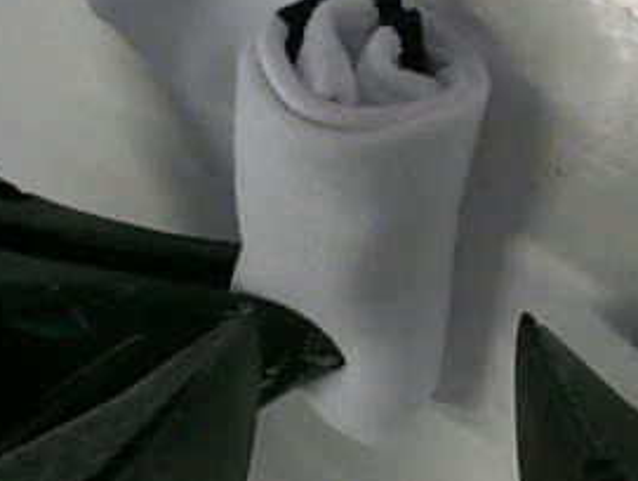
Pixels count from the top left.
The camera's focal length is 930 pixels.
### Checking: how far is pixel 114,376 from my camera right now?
I'd estimate 18.9 cm.

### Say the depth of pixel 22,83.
Around 33.7 cm.

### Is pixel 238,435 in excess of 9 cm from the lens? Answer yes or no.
Yes.

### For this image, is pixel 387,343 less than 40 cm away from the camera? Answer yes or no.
Yes.

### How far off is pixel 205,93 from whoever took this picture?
23.4 cm.

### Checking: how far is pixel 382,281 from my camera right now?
Somewhere near 16.4 cm.

